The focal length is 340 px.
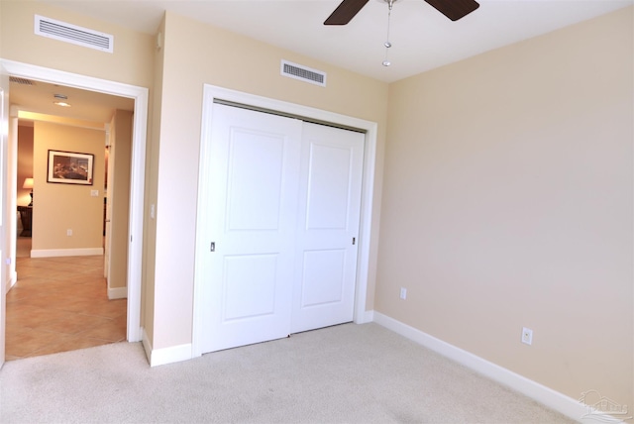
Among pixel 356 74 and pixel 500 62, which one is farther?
pixel 356 74

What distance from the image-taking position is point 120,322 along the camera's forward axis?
335 cm

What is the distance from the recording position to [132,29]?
268 centimetres

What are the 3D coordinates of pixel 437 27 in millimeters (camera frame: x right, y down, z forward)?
(861, -1322, 2432)

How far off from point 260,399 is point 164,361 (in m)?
0.86

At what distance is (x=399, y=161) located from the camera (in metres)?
3.51

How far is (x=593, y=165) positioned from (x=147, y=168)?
3248 millimetres

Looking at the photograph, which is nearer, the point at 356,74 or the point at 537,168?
the point at 537,168

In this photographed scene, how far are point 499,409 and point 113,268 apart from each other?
408 centimetres

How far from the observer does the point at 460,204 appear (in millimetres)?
2936

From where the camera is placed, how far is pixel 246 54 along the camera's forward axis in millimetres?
2768

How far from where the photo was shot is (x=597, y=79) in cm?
217

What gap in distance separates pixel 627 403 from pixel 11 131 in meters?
6.44

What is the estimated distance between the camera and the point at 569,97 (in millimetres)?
2293

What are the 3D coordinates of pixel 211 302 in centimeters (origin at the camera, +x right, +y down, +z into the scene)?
(-86, 74, 278)

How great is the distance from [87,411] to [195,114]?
2035 mm

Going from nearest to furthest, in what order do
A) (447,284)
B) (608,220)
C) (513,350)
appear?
(608,220)
(513,350)
(447,284)

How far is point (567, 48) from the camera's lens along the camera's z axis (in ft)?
7.56

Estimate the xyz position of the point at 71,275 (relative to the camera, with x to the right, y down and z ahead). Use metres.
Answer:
(-3.58, 0.93, 4.96)

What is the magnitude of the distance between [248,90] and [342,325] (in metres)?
2.47

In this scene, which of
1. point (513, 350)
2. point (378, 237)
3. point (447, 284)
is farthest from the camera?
point (378, 237)

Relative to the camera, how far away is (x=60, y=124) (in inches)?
238

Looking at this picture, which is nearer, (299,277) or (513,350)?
(513,350)
